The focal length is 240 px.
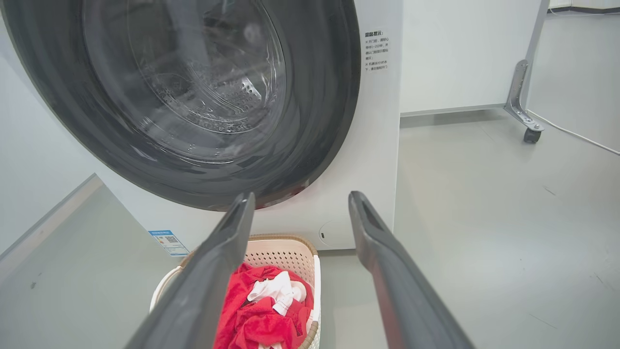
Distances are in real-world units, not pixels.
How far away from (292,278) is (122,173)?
0.395 metres

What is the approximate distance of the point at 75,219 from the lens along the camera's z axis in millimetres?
1003

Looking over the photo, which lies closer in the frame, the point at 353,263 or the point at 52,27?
the point at 52,27

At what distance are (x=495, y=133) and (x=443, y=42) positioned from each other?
1.366 ft

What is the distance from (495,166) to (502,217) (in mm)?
244

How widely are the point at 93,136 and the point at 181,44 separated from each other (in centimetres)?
23.3

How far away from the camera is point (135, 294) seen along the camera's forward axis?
0.645 meters

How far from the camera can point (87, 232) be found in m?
0.916

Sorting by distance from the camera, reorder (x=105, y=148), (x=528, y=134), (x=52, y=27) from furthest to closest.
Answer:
(x=528, y=134), (x=105, y=148), (x=52, y=27)

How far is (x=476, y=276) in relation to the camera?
1.710 ft

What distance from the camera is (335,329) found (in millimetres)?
488

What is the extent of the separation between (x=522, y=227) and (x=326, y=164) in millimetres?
567

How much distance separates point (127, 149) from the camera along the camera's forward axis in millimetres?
435

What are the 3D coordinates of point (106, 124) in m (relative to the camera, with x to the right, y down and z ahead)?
(-0.358, -0.120, 0.408)

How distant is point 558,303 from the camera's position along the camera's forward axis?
1.473ft

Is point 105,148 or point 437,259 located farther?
point 437,259

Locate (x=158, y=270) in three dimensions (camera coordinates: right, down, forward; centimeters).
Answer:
(-45.5, 22.9, 70.1)

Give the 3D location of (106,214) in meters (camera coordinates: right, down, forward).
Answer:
(-0.871, 0.092, 0.993)

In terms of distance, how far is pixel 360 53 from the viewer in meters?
0.288

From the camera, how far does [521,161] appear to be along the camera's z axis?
2.560 feet

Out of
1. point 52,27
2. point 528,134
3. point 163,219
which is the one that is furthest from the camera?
point 528,134

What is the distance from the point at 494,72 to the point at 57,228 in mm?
1864

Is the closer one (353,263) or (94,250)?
(353,263)
